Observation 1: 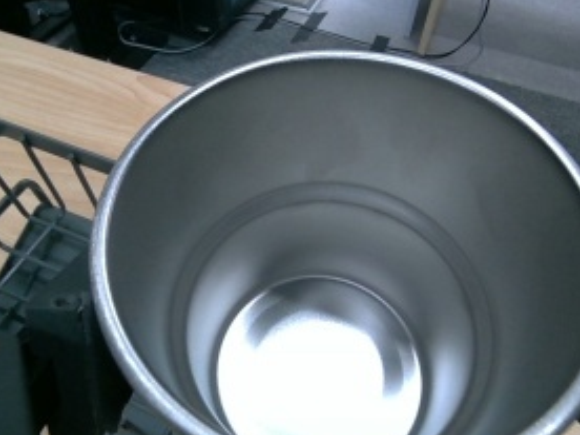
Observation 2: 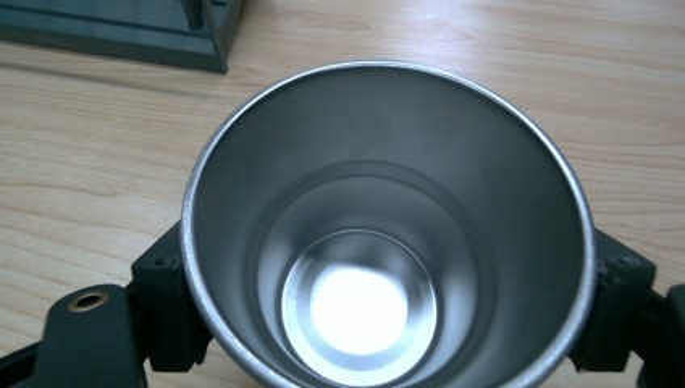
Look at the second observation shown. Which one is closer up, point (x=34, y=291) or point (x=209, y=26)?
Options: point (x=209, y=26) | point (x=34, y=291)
point (x=34, y=291)
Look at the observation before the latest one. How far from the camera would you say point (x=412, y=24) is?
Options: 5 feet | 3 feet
5 feet
